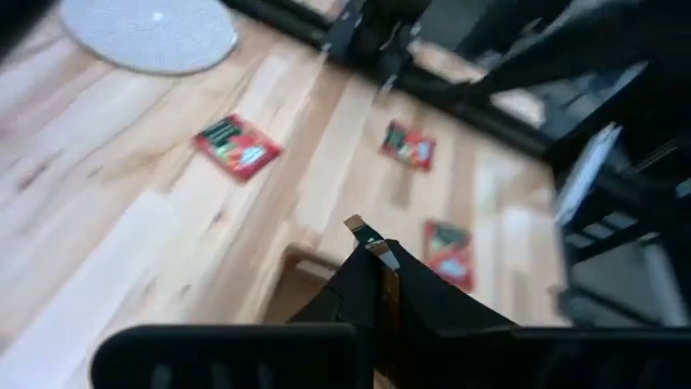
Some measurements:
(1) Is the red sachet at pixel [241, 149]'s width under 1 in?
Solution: Nope
